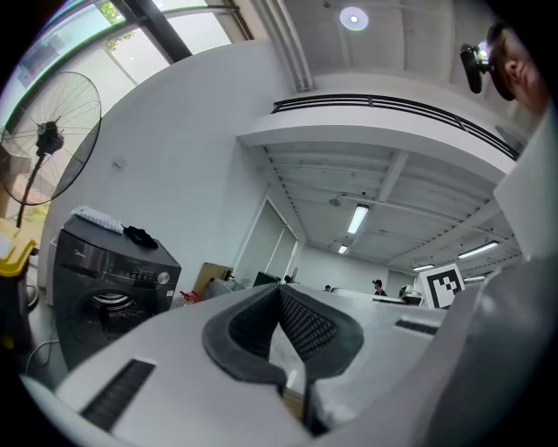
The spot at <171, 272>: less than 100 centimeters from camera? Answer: Yep
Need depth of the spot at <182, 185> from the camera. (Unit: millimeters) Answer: I'd estimate 1146 millimeters.
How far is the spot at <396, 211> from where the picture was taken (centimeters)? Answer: That's 196.8 centimeters.
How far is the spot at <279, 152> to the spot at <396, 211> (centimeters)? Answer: 237.7 centimeters or so.
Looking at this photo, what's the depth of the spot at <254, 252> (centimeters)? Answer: 285.9 centimeters, roughly.
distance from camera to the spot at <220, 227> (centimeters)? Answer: 172.3 centimeters from the camera.
